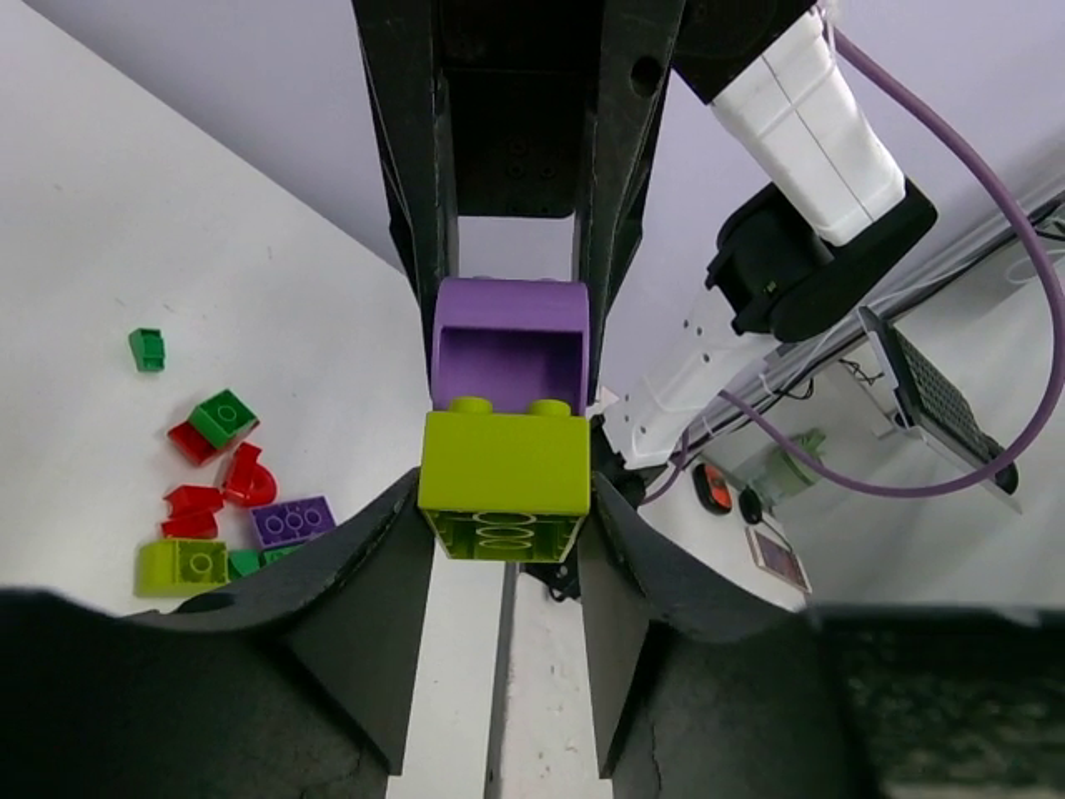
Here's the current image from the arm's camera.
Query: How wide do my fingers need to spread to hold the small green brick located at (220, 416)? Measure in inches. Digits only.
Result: 1.4
